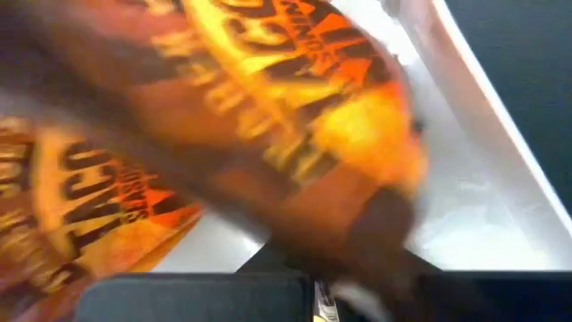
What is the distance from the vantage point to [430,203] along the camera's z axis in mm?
123

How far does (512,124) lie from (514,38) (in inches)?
1.19

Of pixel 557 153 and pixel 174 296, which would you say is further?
pixel 557 153

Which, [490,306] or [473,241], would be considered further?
[473,241]

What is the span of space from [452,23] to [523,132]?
0.048 m

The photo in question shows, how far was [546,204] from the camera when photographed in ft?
0.357

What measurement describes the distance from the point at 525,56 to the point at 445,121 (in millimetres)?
32

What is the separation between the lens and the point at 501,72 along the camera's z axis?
10.5 centimetres

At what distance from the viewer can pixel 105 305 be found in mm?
36

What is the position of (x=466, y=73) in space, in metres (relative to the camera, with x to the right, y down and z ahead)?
(0.068, -0.034, 0.110)

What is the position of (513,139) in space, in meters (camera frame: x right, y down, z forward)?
(0.085, -0.009, 0.108)

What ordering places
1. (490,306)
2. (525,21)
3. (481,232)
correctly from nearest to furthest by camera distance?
(490,306), (525,21), (481,232)

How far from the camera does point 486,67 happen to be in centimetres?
10.6

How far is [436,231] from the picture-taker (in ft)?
0.410

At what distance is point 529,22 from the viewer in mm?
98

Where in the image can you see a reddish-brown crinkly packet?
(267,106)

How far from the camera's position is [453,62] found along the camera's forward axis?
11.0cm

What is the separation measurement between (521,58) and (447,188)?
5.3 cm
